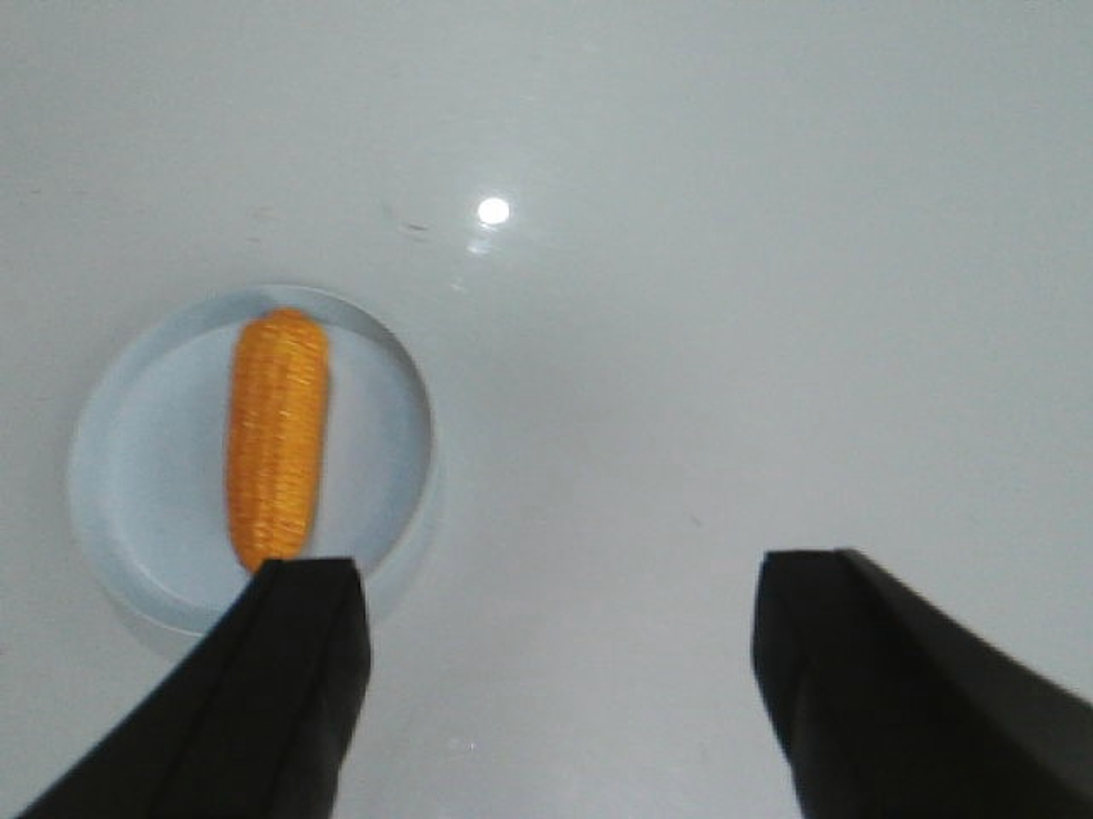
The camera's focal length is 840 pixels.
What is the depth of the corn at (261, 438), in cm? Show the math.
True span ≈ 4.4 cm
Opposite edges: (227, 436), (321, 443)
Span in the image = √((321 − 227)² + (443 − 436)²) = 94 px
Distance from the camera = focal length × true span / span in the image = 840 × 4.4 / 94 = 39.3 cm
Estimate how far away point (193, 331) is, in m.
0.466
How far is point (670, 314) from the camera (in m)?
0.473
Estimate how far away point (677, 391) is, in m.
0.460
